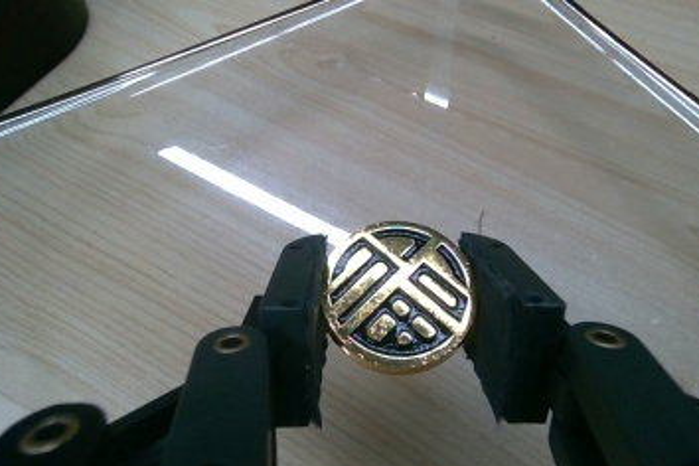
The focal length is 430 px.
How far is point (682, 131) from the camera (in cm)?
17.2
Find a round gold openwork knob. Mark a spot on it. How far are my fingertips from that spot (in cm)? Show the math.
Where the fingertips would meet: pixel (390, 261), depth ~ 11.2 cm
Round gold openwork knob: pixel (399, 293), depth ~ 8.8 cm
Ahead = object depth - fingertip depth = 8.8 - 11.2 = -2.4 cm
Right of the fingertips ~ 0.0 cm
Down from the fingertips ~ 0.5 cm
Total distance = sqrt(ahead**2 + right**2 + down**2) = sqrt((-2.4)**2 + 0.0**2 + 0.5**2) = 2.5 cm
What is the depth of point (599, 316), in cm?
14.0
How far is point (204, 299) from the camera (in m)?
0.147
